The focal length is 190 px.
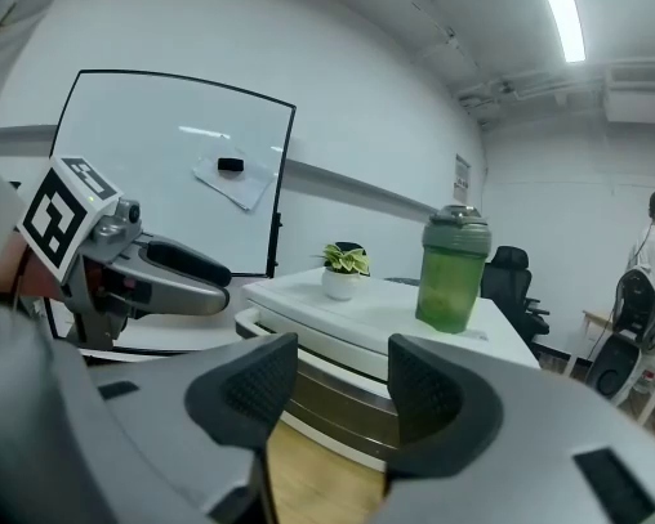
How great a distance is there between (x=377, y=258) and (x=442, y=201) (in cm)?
103.5

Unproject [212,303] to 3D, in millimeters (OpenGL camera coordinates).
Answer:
(-97, -36, -154)

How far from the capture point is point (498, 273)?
146.8 centimetres

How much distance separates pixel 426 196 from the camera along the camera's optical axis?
1.69 metres

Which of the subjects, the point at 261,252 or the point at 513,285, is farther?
the point at 513,285

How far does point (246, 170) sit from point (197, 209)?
282 mm

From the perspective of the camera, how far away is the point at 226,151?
29.68 inches

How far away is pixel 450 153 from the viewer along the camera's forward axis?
1.78 metres

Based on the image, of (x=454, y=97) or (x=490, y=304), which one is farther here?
(x=454, y=97)

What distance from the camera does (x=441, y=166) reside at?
68.23 inches

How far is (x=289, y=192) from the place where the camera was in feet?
4.04

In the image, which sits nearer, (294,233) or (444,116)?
(294,233)

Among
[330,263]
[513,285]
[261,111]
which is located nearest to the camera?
[330,263]

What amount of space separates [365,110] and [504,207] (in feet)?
7.99

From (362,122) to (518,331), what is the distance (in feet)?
7.71

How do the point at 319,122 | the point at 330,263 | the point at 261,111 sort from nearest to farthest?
1. the point at 330,263
2. the point at 261,111
3. the point at 319,122

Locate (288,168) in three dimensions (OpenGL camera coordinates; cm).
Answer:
(-26.9, 61.0, -118.0)

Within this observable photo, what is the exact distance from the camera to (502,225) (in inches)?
82.18

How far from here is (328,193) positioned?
137.0 cm

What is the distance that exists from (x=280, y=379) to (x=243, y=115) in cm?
105.7

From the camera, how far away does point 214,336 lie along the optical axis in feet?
3.92

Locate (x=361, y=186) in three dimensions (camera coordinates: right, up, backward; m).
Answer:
(0.263, 0.595, -1.428)

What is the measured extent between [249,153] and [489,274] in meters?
2.11
